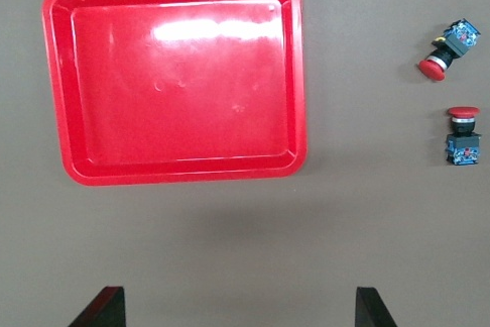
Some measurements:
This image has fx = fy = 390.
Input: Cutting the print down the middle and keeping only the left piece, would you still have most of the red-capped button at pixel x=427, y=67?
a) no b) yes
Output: a
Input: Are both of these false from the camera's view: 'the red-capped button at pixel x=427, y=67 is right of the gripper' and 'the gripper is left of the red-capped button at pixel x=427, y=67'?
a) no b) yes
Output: a
